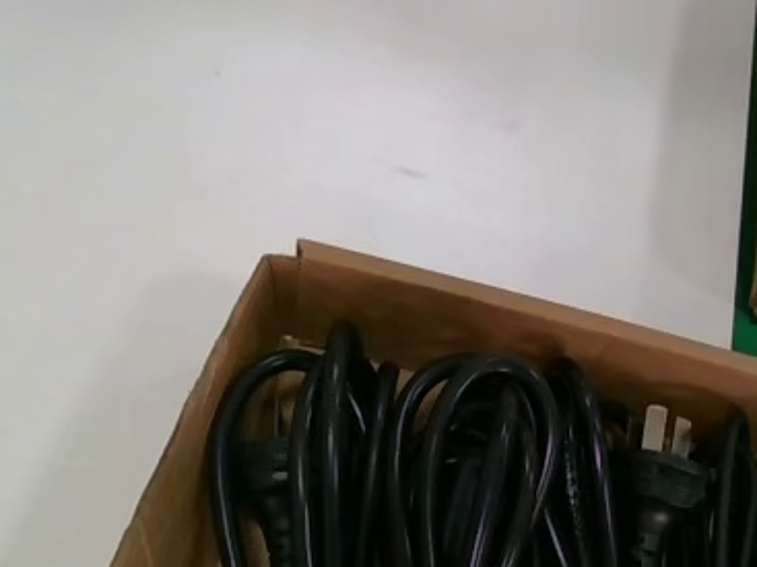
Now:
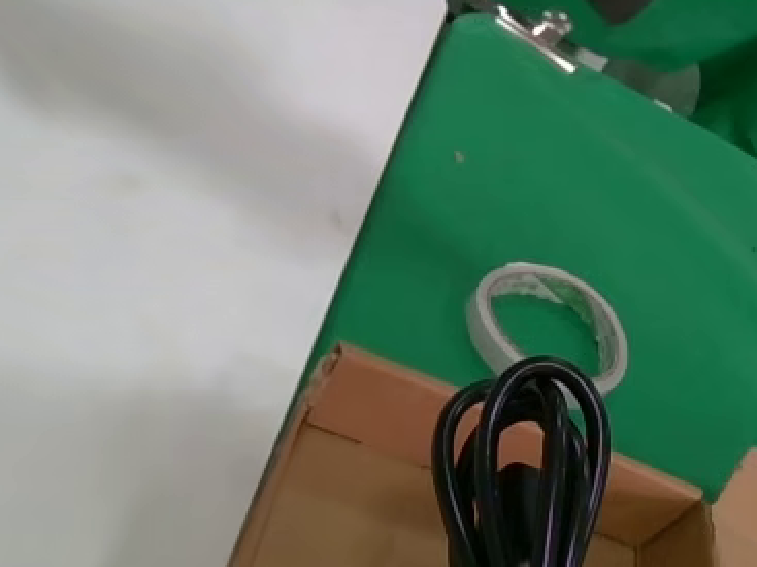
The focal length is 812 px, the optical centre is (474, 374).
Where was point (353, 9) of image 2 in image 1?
out of view
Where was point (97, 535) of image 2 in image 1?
[666, 32]
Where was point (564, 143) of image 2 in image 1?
out of view
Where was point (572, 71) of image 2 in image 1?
out of view
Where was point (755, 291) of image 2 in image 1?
out of view
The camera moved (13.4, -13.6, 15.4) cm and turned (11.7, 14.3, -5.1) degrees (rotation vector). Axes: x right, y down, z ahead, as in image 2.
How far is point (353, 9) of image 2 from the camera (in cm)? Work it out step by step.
Match in image 1: out of view, so can't triangulate
Depth by eye ~ 56.8 cm
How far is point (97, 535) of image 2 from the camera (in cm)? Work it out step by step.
Match in image 1: (666, 32)
Lens distortion: small
Without the rotation = (666, 32) rotated by (-11.7, -14.3, 5.1) degrees = (474, 229)
Parallax in x = 474 - 97 = 377 px
Pixels from centre = 474 - 474 = 0 px
Depth = (focal length * move right - pixels from centre * move ahead) / parallax = (812 * 13.4 - 0 * 15.4) / 377 = (10880.8 - 0) / 377 = 10880.8 / 377 = 28.9 cm
